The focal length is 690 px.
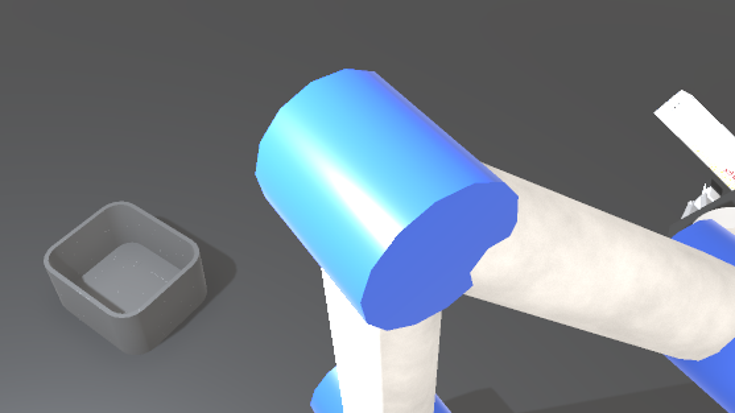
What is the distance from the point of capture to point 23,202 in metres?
1.032

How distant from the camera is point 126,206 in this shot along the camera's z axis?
92.8 cm

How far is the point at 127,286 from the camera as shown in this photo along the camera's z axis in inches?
36.46

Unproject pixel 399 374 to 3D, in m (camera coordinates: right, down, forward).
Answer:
(0.023, 0.123, 0.510)

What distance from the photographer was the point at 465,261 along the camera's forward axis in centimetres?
40.7

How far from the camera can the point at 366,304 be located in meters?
0.371

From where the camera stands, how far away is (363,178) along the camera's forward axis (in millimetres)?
366

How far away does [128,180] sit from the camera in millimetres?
1078

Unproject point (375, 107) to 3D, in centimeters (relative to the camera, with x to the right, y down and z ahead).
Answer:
(0.4, -5.6, 39.6)

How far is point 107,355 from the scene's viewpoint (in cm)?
85.2

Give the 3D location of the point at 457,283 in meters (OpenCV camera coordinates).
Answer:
(0.053, 0.046, 0.418)

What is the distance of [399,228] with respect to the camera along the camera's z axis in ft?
1.133
